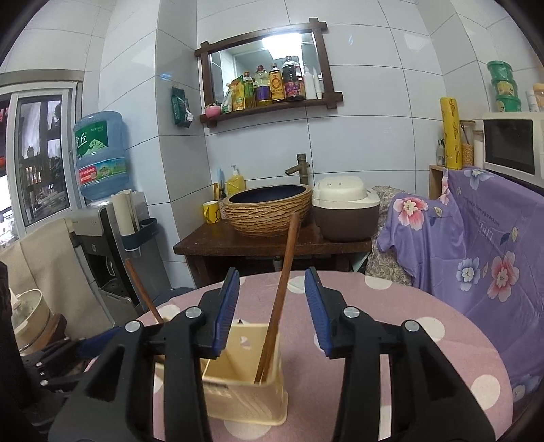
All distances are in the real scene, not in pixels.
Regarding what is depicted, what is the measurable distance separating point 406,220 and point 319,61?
87.5cm

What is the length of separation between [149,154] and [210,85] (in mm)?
556

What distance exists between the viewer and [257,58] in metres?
0.916

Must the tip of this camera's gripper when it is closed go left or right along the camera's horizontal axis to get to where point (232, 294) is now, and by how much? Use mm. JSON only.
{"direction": "left", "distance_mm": 21}

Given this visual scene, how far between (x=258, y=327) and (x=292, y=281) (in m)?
0.332

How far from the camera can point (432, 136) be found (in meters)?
0.843

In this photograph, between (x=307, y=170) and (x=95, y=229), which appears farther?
(x=307, y=170)

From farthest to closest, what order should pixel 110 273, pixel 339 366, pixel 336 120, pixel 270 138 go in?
pixel 270 138, pixel 336 120, pixel 110 273, pixel 339 366

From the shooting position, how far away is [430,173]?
0.906 meters

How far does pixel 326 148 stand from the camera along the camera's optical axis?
101.5 centimetres

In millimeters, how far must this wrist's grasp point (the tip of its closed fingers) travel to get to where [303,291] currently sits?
368

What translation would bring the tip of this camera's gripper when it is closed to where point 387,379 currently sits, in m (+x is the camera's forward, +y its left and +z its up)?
(0.077, -0.171, -0.201)

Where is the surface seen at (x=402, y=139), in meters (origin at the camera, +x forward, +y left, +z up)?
(0.903, -0.698, 0.428)

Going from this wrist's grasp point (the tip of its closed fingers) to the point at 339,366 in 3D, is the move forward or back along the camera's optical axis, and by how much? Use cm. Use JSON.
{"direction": "forward", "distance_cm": 12.7}

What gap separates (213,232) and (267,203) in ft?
1.164

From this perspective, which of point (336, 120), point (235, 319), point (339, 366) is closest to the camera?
point (339, 366)

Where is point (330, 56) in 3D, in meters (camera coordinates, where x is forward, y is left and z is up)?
(0.830, -0.313, 0.867)

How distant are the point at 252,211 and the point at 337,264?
368 mm

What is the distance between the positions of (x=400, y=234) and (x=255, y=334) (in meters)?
0.601

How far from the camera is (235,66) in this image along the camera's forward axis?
3.131 feet

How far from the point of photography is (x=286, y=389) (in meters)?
0.233

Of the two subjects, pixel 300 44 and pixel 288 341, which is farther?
pixel 300 44

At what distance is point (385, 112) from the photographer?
877mm

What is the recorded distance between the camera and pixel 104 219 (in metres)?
0.618

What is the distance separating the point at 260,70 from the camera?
87.0cm

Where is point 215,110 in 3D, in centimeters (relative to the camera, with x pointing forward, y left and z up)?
(96.7, 29.6, 57.5)

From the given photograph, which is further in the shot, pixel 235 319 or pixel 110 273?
pixel 110 273
